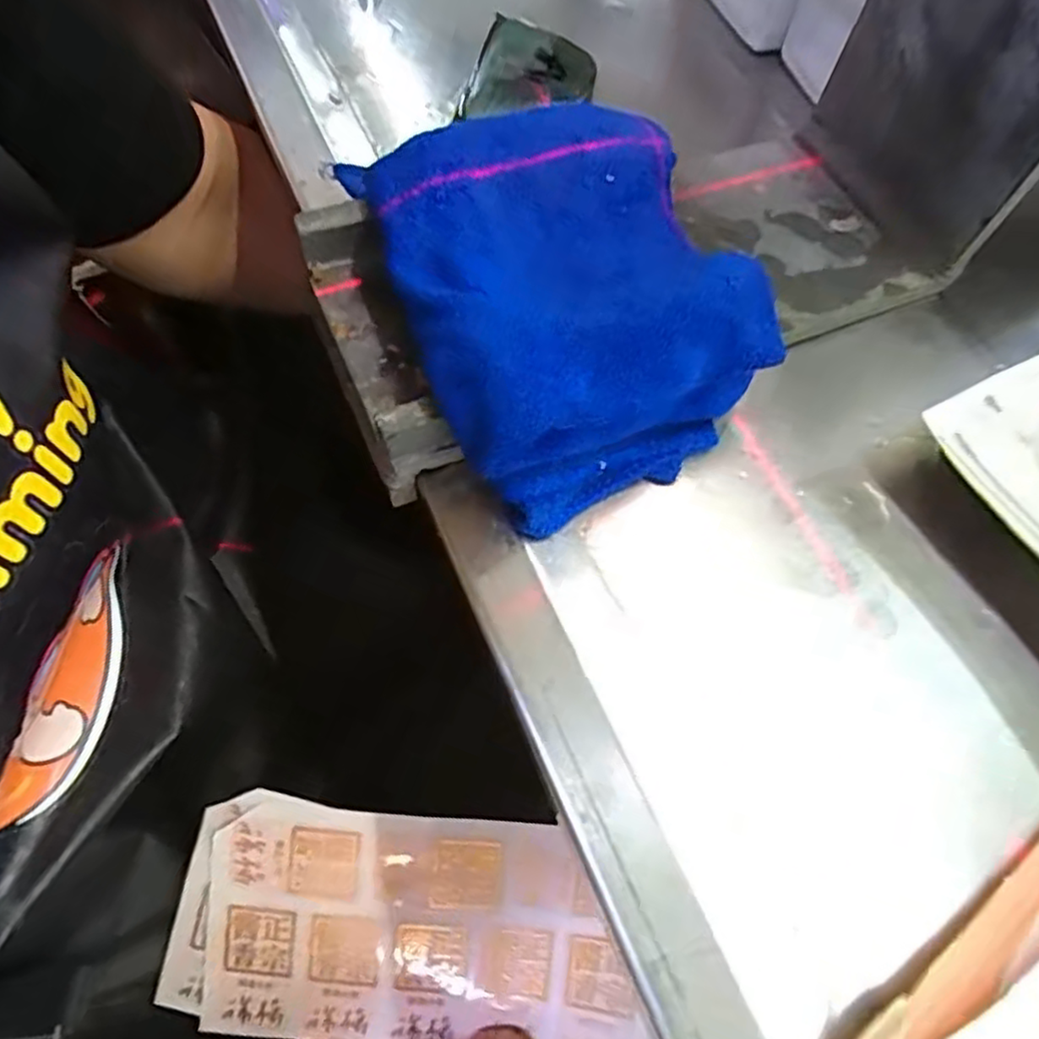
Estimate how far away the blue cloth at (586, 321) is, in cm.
24.0
